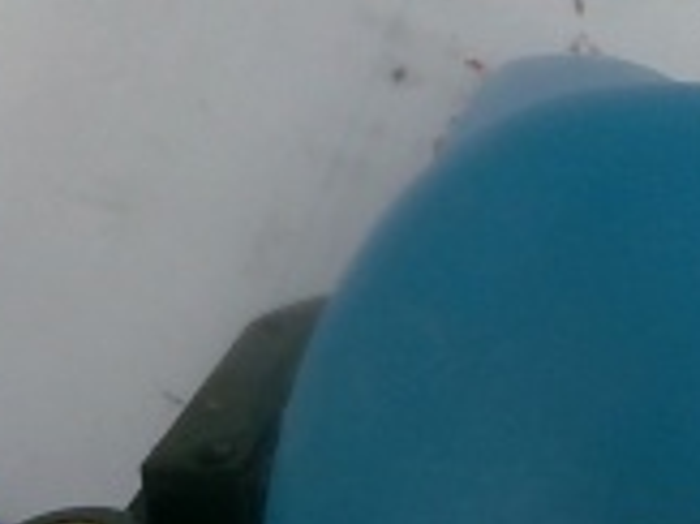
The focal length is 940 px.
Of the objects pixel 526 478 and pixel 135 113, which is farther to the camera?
pixel 135 113

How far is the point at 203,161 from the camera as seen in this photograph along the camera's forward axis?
219mm

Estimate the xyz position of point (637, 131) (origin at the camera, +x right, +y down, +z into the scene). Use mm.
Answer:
(24, -11, 76)

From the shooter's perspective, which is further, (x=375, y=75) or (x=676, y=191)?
(x=375, y=75)

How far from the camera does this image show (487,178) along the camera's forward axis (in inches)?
3.08

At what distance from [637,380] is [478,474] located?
1.4cm

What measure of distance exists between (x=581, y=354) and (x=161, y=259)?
16.8cm

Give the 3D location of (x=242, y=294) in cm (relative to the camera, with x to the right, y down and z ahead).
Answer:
(-2.4, 0.8, 22.4)

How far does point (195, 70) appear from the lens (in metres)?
0.215

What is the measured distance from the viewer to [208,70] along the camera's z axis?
8.43 inches

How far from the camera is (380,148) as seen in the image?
0.694ft

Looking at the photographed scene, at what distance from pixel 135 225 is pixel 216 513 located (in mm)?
152

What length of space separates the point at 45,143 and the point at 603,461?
185 mm

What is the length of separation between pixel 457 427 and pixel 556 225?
0.059 feet

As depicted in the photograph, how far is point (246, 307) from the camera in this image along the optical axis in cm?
22.4

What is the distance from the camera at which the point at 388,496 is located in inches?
2.77

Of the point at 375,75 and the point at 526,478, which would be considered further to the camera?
the point at 375,75

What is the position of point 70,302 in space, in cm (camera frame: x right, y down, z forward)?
(-6.4, 1.0, 23.1)

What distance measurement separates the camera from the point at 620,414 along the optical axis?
0.214 ft

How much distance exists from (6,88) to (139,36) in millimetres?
33

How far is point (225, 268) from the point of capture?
22.3cm
